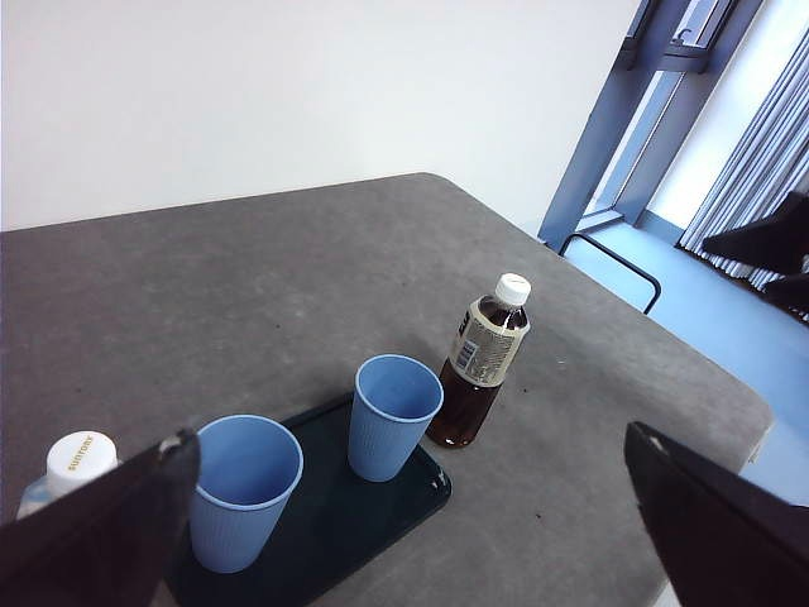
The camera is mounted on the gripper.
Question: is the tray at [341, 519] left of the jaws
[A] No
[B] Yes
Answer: B

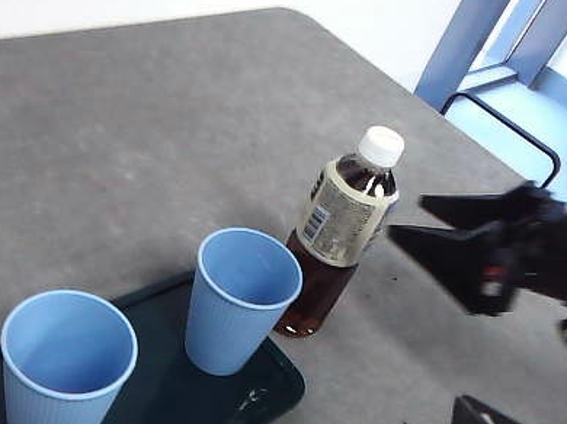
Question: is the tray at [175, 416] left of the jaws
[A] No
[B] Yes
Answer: B

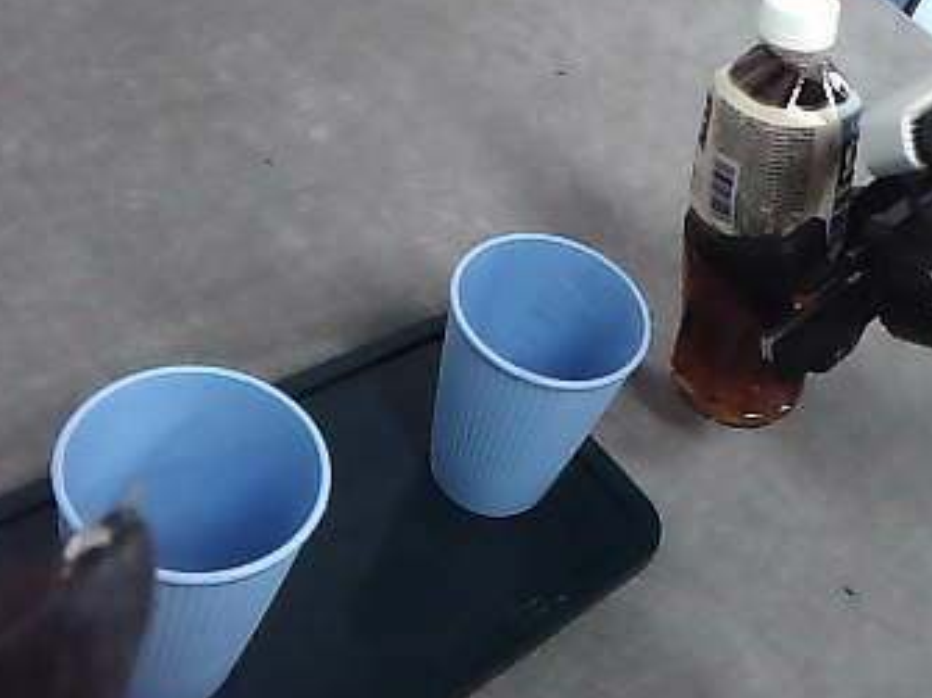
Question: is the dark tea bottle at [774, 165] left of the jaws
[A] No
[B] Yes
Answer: A

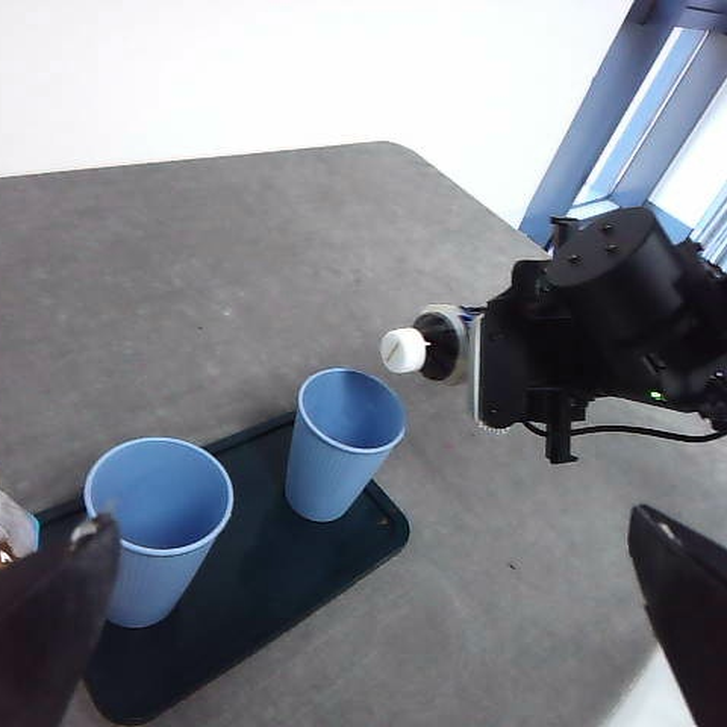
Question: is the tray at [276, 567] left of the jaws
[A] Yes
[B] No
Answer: A

